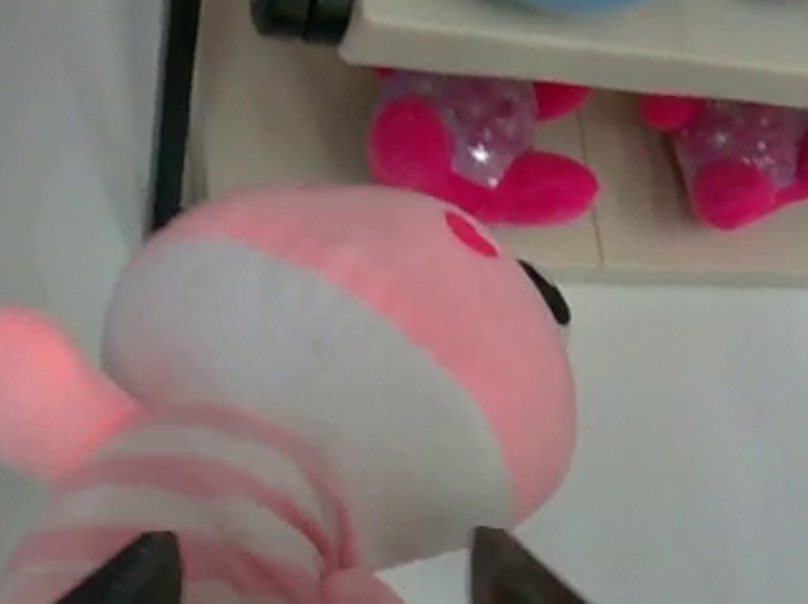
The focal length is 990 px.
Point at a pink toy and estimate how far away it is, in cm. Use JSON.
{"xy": [333, 391], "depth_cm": 20.6}
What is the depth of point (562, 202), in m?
0.483
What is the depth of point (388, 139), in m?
0.451
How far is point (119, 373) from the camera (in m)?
0.230
